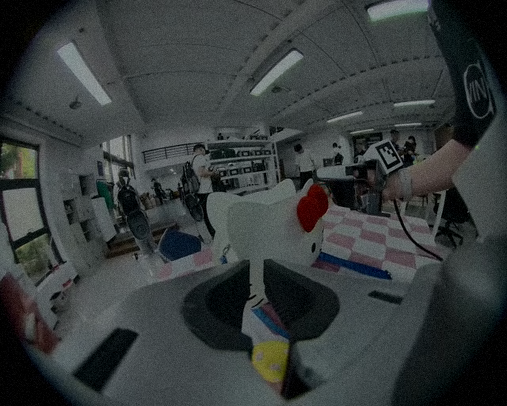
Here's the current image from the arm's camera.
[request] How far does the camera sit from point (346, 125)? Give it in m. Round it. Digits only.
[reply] 4.7
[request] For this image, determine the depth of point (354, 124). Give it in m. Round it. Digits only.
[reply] 4.4
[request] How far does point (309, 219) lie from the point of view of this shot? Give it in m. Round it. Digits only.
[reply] 0.2
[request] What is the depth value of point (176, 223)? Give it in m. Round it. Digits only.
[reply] 2.8
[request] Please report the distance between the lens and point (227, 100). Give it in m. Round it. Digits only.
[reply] 2.3
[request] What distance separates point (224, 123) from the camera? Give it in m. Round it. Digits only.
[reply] 3.3
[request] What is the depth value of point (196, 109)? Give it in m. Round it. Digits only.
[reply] 2.5
